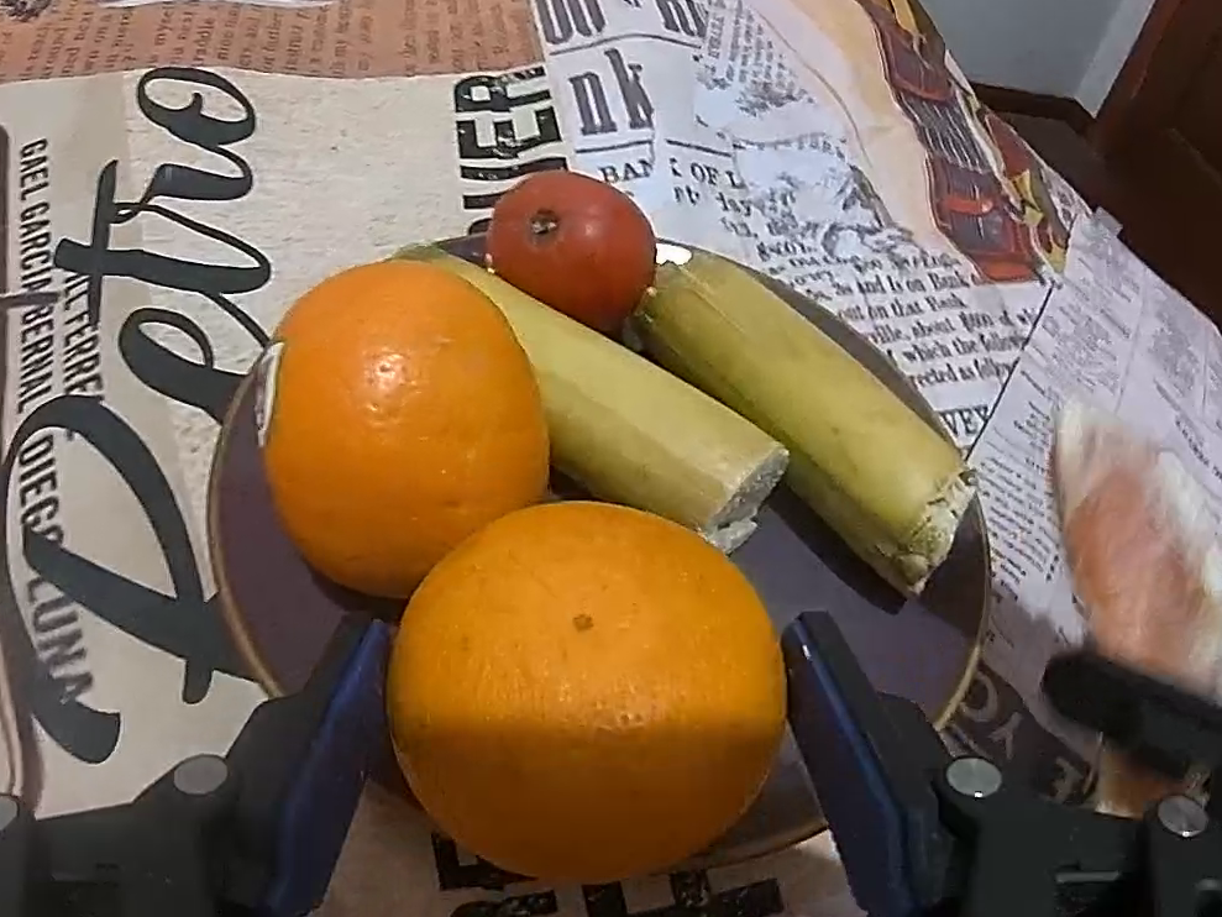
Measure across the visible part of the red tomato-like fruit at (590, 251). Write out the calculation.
True span ≈ 4.7 cm
Opposite edges: (500, 203), (648, 282)
Span in pixels = √((648 - 500)² + (282 - 203)²) = 168 px
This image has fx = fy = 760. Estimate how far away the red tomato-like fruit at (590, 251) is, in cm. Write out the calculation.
Distance from the camera = focal length · true span / span in pixels = 760 · 4.7 / 168 = 21.3 cm
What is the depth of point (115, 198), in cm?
24.2
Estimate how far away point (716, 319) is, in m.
0.202
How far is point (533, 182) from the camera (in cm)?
20.8
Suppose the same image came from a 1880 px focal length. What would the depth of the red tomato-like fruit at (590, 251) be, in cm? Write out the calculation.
Distance from the camera = focal length · true span / span in pixels = 1880 · 4.7 / 168 = 52.6 cm
